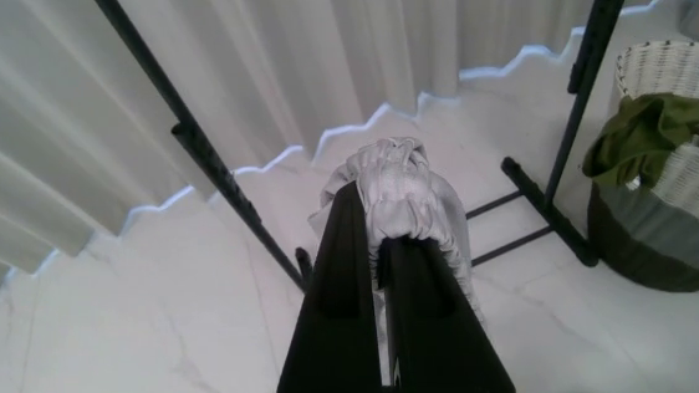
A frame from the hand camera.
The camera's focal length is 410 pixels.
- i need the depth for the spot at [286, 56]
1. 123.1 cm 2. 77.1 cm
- 1
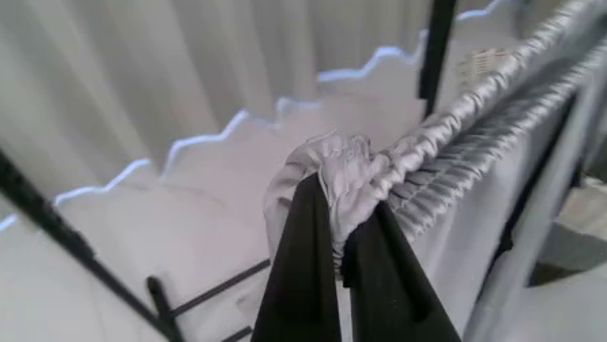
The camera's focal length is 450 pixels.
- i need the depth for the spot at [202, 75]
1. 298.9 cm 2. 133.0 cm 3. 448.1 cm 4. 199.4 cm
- 2
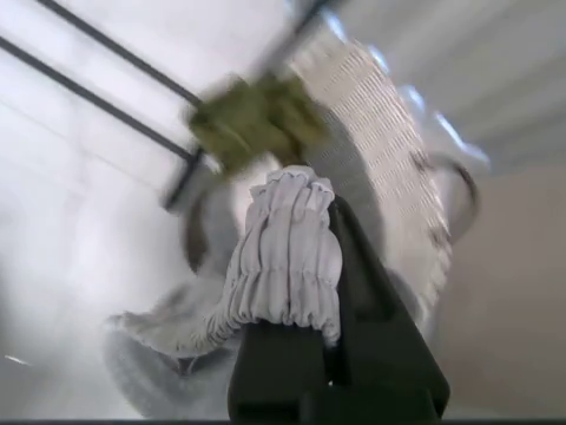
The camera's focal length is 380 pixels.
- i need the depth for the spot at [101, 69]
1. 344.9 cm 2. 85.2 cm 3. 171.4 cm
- 2
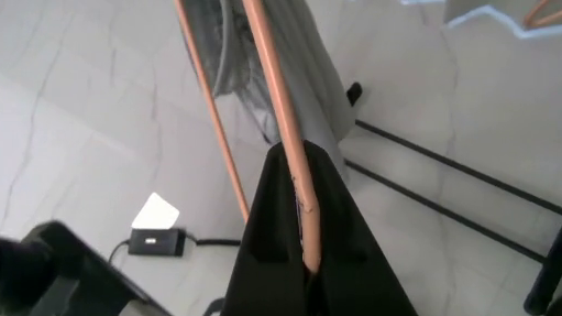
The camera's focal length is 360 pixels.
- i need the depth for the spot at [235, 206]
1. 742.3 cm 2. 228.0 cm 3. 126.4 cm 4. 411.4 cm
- 3
